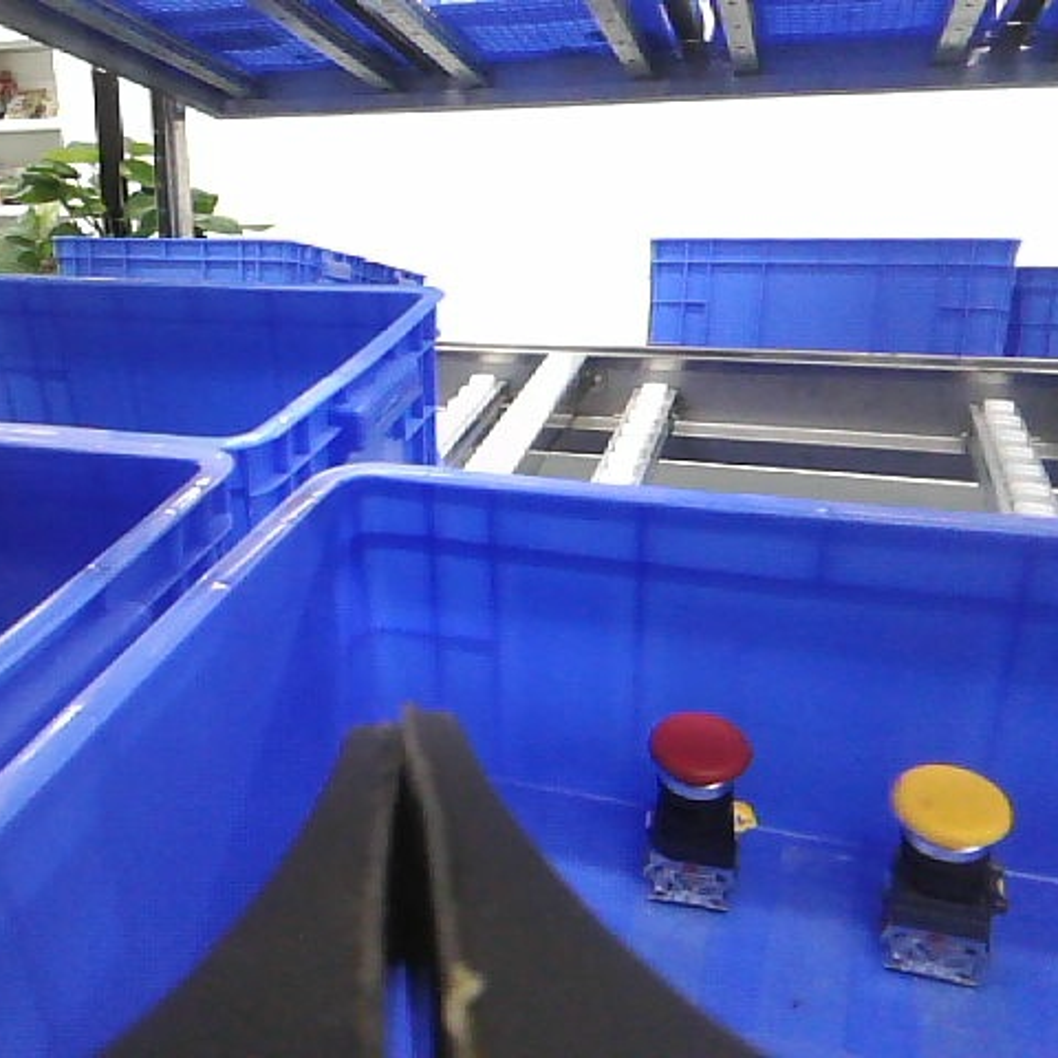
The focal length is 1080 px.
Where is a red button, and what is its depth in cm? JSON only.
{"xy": [699, 748], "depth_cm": 42.8}
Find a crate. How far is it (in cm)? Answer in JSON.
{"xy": [552, 611], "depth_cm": 48.0}
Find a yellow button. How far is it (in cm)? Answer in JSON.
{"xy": [948, 805], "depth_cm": 39.1}
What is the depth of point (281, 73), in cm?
182.7
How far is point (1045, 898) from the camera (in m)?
0.446
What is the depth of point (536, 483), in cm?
46.3
